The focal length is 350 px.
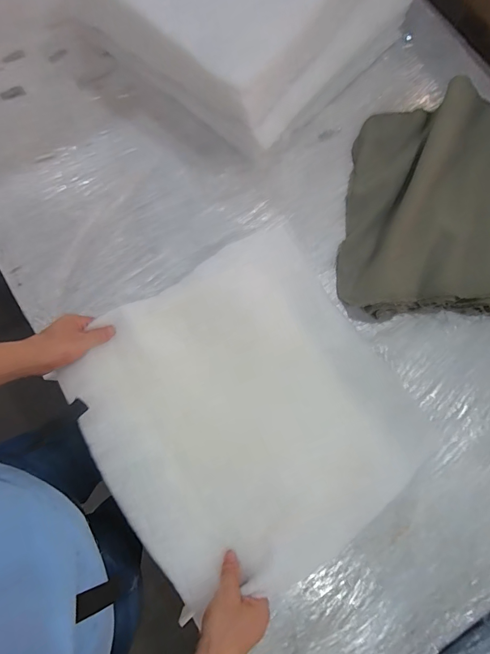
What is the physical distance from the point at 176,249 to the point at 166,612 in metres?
1.223

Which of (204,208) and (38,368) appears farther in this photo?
(204,208)

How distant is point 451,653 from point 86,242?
3.257 feet

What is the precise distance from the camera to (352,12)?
30.15 inches

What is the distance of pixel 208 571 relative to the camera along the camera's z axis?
48.0cm

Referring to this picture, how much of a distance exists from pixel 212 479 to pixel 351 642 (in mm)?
365

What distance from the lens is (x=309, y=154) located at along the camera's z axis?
80.5 cm

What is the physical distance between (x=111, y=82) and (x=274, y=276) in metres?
0.616

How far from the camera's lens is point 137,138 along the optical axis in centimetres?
80.2

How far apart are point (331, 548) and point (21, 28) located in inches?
48.85

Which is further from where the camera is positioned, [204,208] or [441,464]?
[204,208]

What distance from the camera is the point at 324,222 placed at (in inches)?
30.23

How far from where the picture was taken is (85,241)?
2.369 feet

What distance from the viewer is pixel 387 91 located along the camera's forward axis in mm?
857

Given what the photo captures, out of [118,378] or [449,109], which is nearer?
[118,378]

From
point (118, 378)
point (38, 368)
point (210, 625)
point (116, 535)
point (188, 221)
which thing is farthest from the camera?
point (188, 221)

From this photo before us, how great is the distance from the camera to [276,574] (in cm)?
47.1

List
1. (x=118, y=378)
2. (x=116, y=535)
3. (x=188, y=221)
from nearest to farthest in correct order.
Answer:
(x=118, y=378), (x=116, y=535), (x=188, y=221)

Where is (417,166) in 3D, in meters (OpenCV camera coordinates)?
(0.346, -0.321, 0.756)

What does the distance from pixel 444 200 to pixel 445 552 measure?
664 millimetres

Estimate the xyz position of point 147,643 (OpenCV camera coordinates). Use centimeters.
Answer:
(-32.3, 104.2, 106.8)

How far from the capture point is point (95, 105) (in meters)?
0.824

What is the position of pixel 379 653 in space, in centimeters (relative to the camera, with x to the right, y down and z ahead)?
(22.2, 54.7, 55.9)
